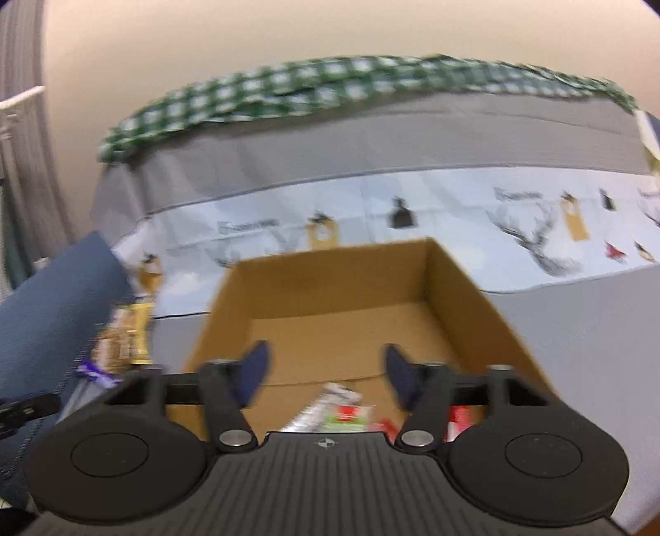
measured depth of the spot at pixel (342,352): 38 cm.
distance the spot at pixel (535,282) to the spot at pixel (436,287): 26 cm.
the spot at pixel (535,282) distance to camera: 49 cm.
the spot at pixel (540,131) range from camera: 56 cm.
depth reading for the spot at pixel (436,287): 40 cm.
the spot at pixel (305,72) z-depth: 56 cm.
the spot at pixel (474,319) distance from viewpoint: 29 cm.
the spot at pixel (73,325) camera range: 38 cm.
